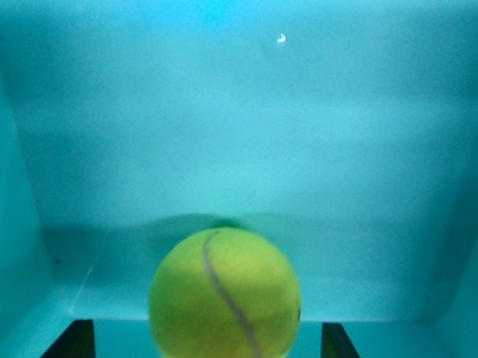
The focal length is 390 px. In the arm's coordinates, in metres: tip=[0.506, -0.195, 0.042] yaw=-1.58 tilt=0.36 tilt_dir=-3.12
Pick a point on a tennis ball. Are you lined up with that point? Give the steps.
Tennis ball: at (224, 294)
Going straight down, the gripper lands at: (211, 331)
Error right in the picture ≈ 0.006 m
Error up in the picture ≈ 0.018 m
Picture right, in the arm's axes = (cos(yaw), sin(yaw)) = (cos(-1.58), sin(-1.58)) = (-0.009, -1.000)
Picture up, in the arm's axes = (-sin(yaw), cos(yaw)) = (1.000, -0.009)
Move = error right × picture right + error up × picture up = 0.006 × (-0.009, -1.000) + 0.018 × (1.000, -0.009) = (0.018, -0.006) m
Target = tip + move = (0.506, -0.195) + (0.018, -0.006) = (0.524, -0.201) m
Distance to move = √(0.018² + (-0.006)²) = 0.019 m
Lined up (within 0.02 m)? 0.019 < 0.02, so yes
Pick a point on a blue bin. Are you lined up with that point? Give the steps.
Blue bin: at (345, 103)
Going straight down, the gripper lands at: (211, 331)
Error right in the picture ≈ 0.057 m
Error up in the picture ≈ 0.086 m
Picture right, in the arm's axes = (cos(yaw), sin(yaw)) = (cos(-1.58), sin(-1.58)) = (-0.009, -1.000)
Picture up, in the arm's axes = (-sin(yaw), cos(yaw)) = (1.000, -0.009)
Move = error right × picture right + error up × picture up = 0.057 × (-0.009, -1.000) + 0.086 × (1.000, -0.009) = (0.085, -0.058) m
Target = tip + move = (0.506, -0.195) + (0.085, -0.058) = (0.591, -0.253) m
Distance to move = √(0.085² + (-0.058)²) = 0.103 m
Lined up (within 0.02 m)? 0.103 ≥ 0.02, so no
